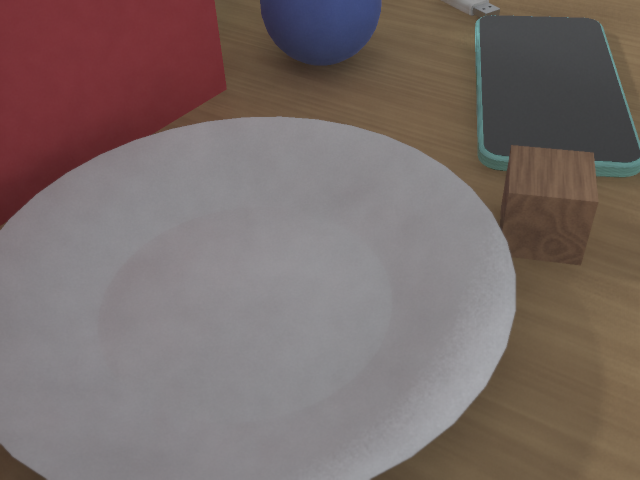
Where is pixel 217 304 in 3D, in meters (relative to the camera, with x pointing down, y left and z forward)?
(0.024, 0.038, 0.269)

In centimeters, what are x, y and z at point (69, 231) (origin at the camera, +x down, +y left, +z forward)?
(-0.3, 10.0, 28.8)

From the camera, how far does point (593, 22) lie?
0.42 metres

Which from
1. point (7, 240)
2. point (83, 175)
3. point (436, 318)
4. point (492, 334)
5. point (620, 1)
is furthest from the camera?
point (620, 1)

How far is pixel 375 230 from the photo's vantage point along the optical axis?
29.4 cm

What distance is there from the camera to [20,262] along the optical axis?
270 millimetres

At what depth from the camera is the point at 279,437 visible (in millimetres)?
220

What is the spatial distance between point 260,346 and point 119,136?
0.15 meters

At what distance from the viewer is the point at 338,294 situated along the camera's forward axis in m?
0.27

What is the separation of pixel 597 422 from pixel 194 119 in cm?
24.4

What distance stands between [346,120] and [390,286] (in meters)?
0.12

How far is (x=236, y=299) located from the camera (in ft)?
0.89

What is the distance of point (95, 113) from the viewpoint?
332 mm

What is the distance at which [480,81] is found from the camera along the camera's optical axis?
1.238ft

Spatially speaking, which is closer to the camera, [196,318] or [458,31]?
[196,318]

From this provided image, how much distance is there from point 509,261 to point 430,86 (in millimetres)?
166

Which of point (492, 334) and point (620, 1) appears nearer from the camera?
point (492, 334)
